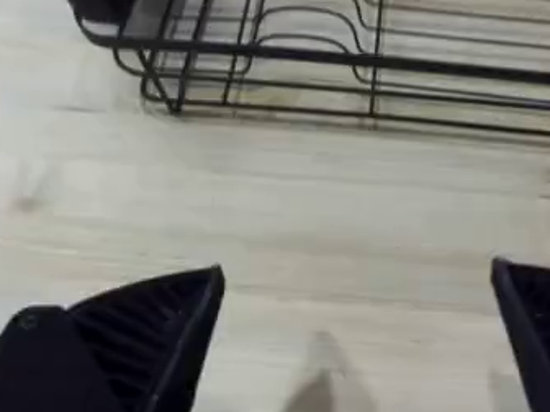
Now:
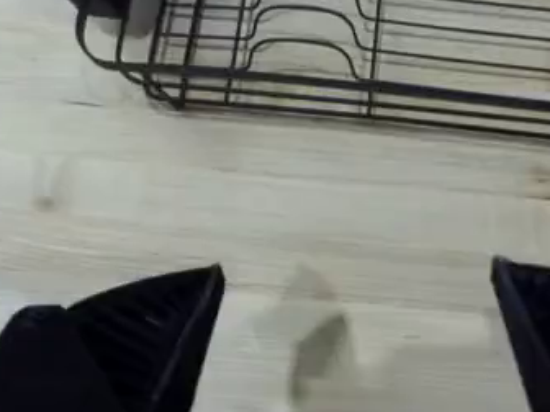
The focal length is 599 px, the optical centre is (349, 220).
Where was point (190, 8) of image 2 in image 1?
[194, 18]
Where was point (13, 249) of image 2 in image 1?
out of view
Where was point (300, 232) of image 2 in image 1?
[299, 233]
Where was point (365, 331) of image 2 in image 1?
[371, 334]
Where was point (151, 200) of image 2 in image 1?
[141, 201]
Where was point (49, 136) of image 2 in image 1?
[38, 139]
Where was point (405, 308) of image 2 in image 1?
[414, 310]
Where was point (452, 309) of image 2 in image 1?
[467, 312]
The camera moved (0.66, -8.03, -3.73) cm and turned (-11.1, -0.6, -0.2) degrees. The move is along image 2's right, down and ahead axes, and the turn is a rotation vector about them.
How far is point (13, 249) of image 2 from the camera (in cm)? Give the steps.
Match in image 1: out of view, so can't triangulate
Depth by eye ≈ 44.3 cm
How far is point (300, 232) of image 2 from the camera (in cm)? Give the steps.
Match in image 1: (299, 233)
Lens distortion: small
With the camera's turn undone = (299, 233) rotated by (11.1, 0.6, 0.2) degrees = (305, 116)
Parallax in y = 116 - 232 = -116 px
Pixels from centre = 116 - 220 = -104 px
Depth = (focal length · move down - pixels from centre · move ahead) / parallax = (599 · (-8.03) - (-104) · (-3.73)) / (-116) = (-4809.97 - 387.92) / (-116) = -5197.89 / (-116) = 44.8 cm
